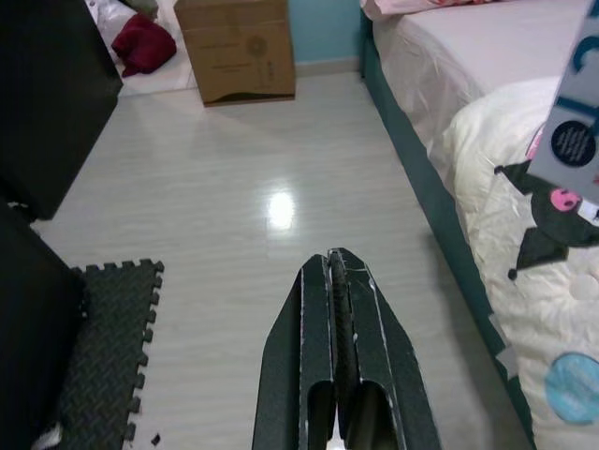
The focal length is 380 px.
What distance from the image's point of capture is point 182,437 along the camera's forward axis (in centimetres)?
78.8

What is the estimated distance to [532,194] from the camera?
583 mm

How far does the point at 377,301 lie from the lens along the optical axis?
81 mm

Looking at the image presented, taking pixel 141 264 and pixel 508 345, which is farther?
pixel 141 264

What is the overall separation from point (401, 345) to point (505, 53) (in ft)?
3.328

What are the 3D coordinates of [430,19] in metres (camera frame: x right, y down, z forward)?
(0.368, -0.578, 1.087)

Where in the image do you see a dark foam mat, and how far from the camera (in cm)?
(103,347), 92.3 cm

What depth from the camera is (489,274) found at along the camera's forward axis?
613 millimetres

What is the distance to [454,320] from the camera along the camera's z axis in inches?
35.62

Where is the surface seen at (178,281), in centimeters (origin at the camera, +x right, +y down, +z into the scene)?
(-34.6, 16.9, 105.1)

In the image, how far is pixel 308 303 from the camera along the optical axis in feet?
0.258

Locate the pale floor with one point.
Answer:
(244, 187)

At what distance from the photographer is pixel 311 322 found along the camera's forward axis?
0.075 meters

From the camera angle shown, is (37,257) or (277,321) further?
(37,257)

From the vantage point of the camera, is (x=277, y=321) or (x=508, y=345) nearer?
(x=277, y=321)

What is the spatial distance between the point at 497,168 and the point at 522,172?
4.2 cm

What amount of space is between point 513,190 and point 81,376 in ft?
3.234

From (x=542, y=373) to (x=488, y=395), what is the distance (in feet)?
1.170

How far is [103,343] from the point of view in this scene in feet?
3.053
